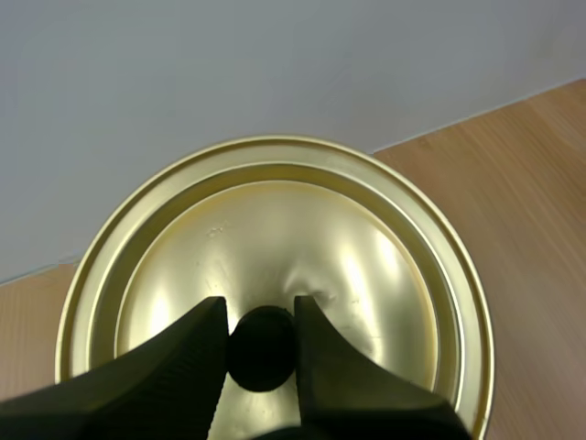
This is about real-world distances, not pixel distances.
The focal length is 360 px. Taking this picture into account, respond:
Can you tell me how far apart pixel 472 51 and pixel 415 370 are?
0.857ft

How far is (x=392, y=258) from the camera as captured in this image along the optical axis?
0.500ft

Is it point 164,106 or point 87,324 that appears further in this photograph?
point 164,106

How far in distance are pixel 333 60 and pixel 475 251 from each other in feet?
0.738

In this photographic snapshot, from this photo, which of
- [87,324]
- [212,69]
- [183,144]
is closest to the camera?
[87,324]

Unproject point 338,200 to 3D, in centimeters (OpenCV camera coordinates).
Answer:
(1.7, -0.8, 15.9)

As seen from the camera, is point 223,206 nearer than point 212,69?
Yes

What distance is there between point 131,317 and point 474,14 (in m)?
0.293

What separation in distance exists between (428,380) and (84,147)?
24.9cm

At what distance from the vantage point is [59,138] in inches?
8.98

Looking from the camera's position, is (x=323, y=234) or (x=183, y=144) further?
(x=183, y=144)

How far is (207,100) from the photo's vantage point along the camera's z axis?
0.241 metres

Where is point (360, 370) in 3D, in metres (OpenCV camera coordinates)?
(0.012, 0.029, 0.069)

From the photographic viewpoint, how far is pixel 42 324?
36.7 cm

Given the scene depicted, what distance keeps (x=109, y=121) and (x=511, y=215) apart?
36.3cm

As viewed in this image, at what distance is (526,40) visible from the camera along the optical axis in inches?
11.71

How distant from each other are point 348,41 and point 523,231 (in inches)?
9.95

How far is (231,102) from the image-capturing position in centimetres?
25.0

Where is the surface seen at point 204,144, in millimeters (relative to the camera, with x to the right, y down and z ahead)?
(-74, -58, 278)

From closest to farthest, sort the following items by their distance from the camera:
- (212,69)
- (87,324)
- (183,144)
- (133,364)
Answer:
(133,364), (87,324), (212,69), (183,144)

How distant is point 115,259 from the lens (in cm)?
14.8

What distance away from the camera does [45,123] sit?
0.707 ft

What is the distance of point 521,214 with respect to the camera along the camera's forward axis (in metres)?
0.354
